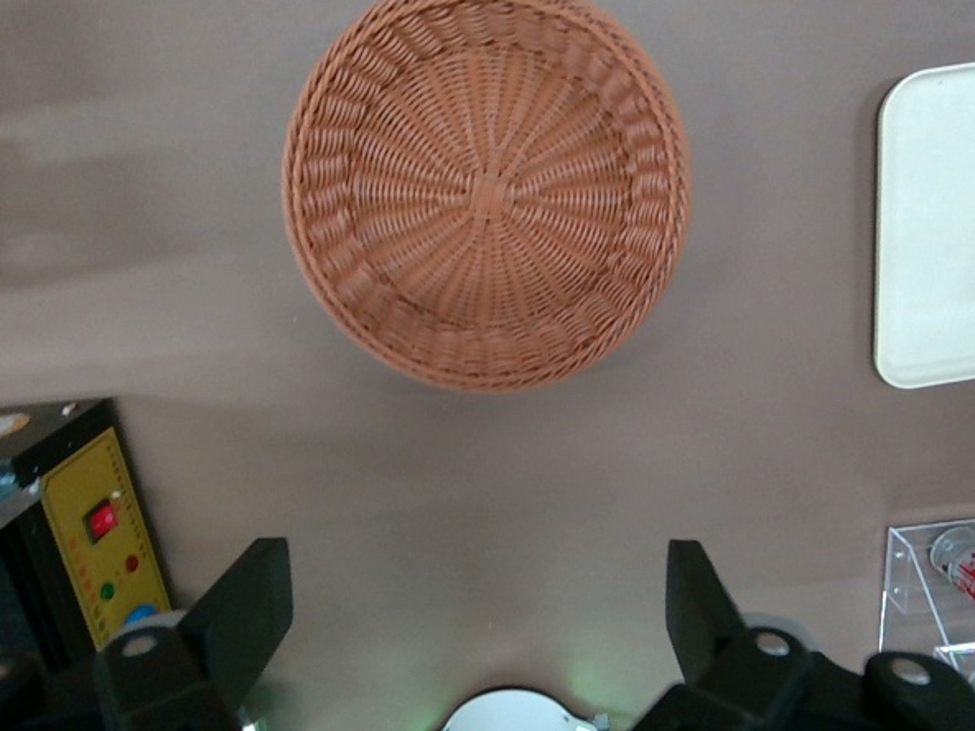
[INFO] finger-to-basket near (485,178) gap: 14.7 inches
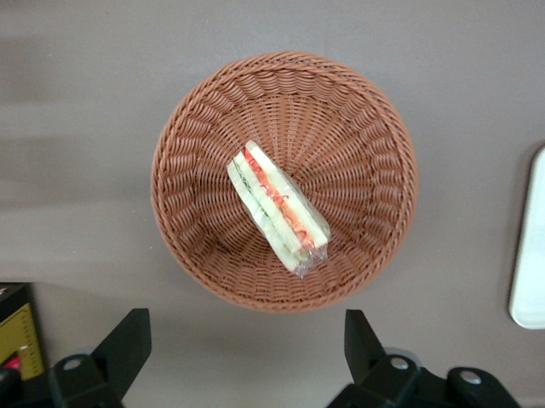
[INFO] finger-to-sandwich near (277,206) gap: 6.7 inches
